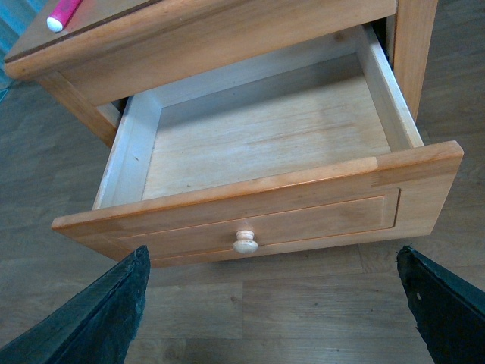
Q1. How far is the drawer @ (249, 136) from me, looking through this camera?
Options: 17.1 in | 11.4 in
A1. 17.1 in

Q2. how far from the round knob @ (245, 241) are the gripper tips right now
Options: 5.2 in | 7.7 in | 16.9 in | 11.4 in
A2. 7.7 in

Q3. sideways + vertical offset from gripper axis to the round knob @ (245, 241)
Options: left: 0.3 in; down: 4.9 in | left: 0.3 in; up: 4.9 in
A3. left: 0.3 in; down: 4.9 in

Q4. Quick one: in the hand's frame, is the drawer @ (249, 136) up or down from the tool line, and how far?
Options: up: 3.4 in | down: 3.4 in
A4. down: 3.4 in

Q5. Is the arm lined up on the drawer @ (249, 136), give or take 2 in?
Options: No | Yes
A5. No

